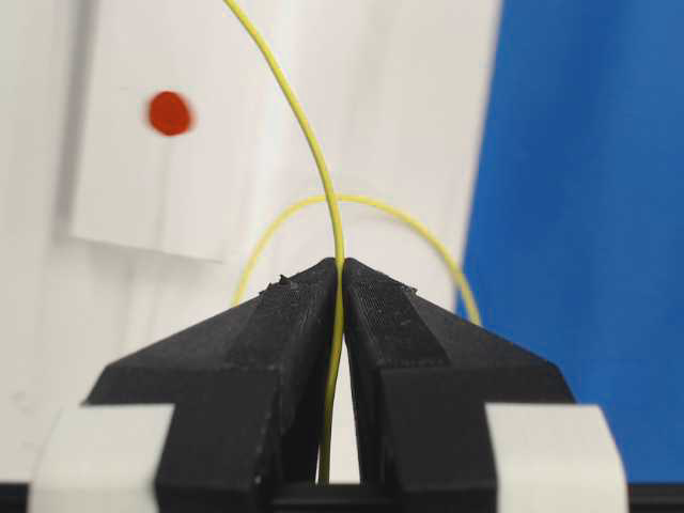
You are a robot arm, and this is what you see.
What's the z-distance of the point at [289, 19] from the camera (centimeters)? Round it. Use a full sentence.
From the viewpoint of this photo, the point at [289, 19] is 25 centimeters away.
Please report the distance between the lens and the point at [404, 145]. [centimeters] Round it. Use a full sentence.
From the look of it, the point at [404, 145] is 26 centimeters from the camera.
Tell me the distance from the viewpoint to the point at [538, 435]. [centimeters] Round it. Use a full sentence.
The scene depth at the point at [538, 435] is 7 centimeters.
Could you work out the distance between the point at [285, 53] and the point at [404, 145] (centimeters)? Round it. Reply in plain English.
Straight-line distance, the point at [285, 53] to the point at [404, 145]: 6 centimeters.
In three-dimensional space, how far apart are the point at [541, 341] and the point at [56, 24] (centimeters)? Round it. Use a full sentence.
The Euclidean distance from the point at [541, 341] to the point at [56, 24] measures 22 centimeters.
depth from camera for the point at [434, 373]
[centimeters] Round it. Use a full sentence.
The distance from the camera to the point at [434, 373] comes out to 8 centimeters.
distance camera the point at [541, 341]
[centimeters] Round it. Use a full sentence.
The point at [541, 341] appears at a camera distance of 27 centimeters.
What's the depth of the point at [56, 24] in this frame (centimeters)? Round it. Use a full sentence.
The point at [56, 24] sits 25 centimeters from the camera.
